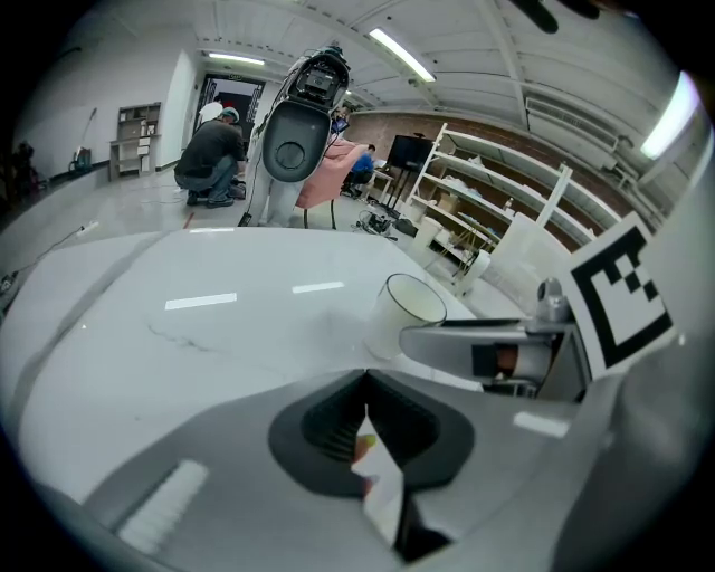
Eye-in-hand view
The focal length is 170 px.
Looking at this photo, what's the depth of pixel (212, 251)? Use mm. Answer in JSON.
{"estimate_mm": 234}
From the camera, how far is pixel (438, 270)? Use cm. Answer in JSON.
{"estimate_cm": 183.5}
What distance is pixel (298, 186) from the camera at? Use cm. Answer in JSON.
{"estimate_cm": 94.6}
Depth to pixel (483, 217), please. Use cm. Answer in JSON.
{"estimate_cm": 228.0}
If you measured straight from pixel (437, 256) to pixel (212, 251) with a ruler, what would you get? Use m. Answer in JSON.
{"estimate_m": 2.510}
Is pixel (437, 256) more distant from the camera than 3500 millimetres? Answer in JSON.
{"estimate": false}
